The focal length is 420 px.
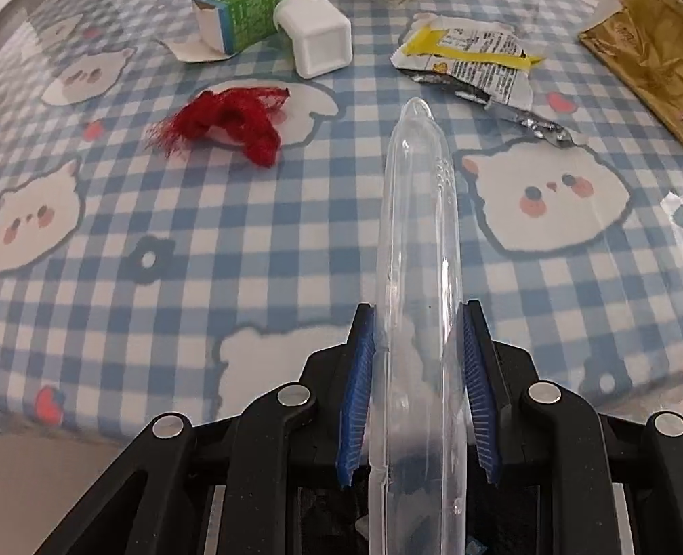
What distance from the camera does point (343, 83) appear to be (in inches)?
10.24

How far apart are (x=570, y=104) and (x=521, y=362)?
24.0 centimetres

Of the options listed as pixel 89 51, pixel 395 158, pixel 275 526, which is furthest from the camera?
pixel 89 51

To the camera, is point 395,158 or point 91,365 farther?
point 91,365

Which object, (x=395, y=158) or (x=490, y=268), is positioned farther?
(x=490, y=268)

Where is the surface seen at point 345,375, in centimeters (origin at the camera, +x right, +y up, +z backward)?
(0.0, -2.1, -8.8)

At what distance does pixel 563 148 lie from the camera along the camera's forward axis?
0.223 m

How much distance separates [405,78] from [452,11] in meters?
0.115

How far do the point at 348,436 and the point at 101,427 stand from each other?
0.534 feet

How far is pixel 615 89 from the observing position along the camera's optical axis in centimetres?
24.9

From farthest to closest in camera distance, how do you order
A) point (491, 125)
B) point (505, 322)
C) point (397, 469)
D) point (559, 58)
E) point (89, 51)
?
point (89, 51) > point (559, 58) > point (491, 125) > point (505, 322) > point (397, 469)

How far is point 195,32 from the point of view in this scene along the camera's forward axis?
1.018ft

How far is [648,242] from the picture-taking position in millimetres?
190

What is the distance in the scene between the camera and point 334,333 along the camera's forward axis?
7.30 inches

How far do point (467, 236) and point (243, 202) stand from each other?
0.393 feet

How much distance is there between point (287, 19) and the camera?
23.9 centimetres

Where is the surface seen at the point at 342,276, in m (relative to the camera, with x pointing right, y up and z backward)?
(0.000, 0.001, -0.198)

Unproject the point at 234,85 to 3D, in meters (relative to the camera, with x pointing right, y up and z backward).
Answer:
(-0.081, 0.132, -0.268)

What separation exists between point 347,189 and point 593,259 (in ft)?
0.450

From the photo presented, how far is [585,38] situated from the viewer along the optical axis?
0.888ft

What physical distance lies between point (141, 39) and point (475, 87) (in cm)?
31.1

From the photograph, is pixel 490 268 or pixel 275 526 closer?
pixel 275 526

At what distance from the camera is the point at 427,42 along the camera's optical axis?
0.855 ft
